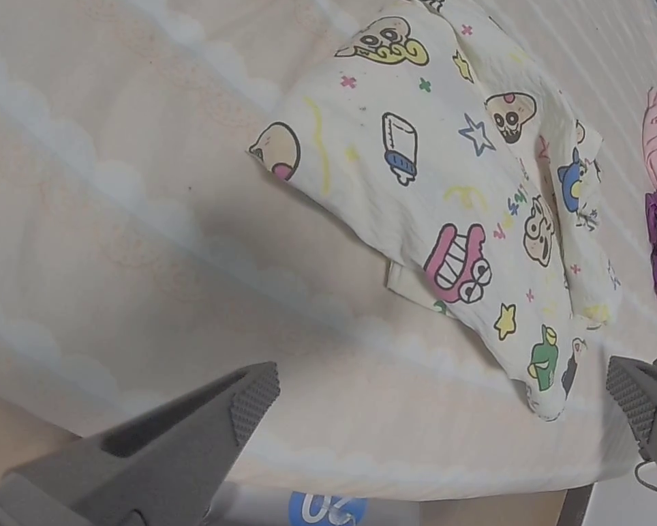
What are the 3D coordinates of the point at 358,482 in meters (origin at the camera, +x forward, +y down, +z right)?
(0.206, 0.134, 0.011)

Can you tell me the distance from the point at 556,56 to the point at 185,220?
40.0cm

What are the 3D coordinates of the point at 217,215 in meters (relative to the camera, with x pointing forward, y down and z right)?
(0.166, -0.020, -0.052)

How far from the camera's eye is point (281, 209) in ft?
0.58

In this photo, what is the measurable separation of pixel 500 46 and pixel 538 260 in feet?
0.47

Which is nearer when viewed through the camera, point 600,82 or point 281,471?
point 281,471

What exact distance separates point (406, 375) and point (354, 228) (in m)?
0.10

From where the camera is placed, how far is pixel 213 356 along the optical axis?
0.17 m

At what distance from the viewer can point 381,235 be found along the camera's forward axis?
0.552 feet

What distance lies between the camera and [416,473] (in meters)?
0.22

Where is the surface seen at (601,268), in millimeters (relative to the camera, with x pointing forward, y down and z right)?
(210, 12, 196)

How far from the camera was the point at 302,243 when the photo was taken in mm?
183

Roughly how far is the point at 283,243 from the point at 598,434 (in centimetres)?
41.0

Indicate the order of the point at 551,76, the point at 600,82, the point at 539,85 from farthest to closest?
the point at 600,82
the point at 551,76
the point at 539,85

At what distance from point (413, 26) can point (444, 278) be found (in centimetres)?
13.8

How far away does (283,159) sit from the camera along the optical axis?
0.484 ft

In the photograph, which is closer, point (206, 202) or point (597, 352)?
point (206, 202)

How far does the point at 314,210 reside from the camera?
18.5cm

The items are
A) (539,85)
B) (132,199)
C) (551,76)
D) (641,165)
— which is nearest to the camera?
(132,199)

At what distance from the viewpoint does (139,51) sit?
147 mm

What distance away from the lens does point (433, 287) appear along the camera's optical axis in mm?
175

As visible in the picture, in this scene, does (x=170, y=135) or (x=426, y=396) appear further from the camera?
(x=426, y=396)

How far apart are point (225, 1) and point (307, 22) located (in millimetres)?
49
